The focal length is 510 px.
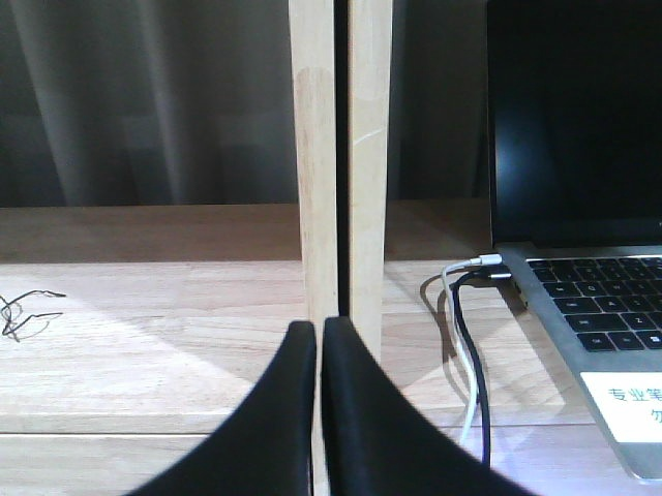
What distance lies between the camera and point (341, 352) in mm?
98

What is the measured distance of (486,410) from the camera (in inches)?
12.11

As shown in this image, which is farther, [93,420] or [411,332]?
[411,332]

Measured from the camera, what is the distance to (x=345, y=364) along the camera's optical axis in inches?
3.69

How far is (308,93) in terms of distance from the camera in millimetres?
220

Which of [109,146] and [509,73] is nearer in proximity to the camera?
[509,73]

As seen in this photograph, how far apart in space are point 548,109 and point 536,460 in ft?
0.930

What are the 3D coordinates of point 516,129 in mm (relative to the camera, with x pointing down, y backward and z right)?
(-86, -449, 171)

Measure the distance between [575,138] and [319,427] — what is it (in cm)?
42.7

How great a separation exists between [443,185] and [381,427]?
1.936 ft

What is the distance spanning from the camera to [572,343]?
0.339 meters

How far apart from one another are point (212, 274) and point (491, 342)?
0.777ft

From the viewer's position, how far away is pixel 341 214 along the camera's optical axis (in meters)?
0.260

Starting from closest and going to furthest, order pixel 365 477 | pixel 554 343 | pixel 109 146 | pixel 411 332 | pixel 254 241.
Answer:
pixel 365 477 → pixel 554 343 → pixel 411 332 → pixel 254 241 → pixel 109 146

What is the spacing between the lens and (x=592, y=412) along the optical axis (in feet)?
0.969

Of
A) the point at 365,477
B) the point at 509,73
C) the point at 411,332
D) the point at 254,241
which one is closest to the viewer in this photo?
the point at 365,477

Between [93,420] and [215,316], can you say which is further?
[215,316]

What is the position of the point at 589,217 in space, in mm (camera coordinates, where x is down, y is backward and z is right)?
(-9, -452, 235)

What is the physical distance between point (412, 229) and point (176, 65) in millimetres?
335

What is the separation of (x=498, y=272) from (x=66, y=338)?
0.334m

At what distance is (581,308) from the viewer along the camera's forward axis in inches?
14.57

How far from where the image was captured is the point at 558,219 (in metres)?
0.452

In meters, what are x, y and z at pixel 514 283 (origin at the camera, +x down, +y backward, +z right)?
(0.044, -0.403, 0.152)
